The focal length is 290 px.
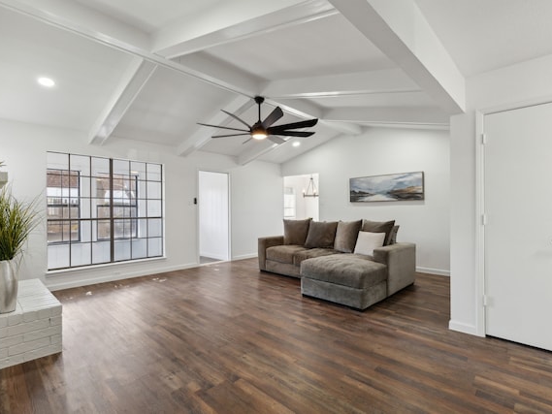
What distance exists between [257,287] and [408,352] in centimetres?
252

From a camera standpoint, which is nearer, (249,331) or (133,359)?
(133,359)

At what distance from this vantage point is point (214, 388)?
203 centimetres

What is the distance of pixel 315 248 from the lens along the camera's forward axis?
214 inches

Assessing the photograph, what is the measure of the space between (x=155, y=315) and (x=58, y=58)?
305 cm

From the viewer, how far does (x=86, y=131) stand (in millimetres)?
4788

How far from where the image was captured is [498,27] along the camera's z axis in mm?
2172

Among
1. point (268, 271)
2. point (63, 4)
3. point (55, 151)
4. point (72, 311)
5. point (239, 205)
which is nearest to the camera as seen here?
point (63, 4)

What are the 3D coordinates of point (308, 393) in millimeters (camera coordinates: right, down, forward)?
(219, 1252, 1990)

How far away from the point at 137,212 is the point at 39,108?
2318mm

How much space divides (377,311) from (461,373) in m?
1.37

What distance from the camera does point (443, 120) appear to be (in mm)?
4017

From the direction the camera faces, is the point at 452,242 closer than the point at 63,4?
No

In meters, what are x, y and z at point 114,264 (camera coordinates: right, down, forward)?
(-2.85, 1.01, 5.11)

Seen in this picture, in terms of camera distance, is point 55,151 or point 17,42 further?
point 55,151

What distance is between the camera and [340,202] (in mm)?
6779

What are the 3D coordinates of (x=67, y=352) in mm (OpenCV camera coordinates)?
(-1833, 1277, 2522)

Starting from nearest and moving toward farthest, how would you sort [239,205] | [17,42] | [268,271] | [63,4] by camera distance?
[63,4] → [17,42] → [268,271] → [239,205]

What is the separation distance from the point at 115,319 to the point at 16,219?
147 centimetres

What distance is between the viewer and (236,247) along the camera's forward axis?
717 cm

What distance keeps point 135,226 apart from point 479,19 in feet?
18.6

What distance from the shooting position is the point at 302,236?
5.83 m

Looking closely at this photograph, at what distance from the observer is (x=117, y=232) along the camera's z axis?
211 inches
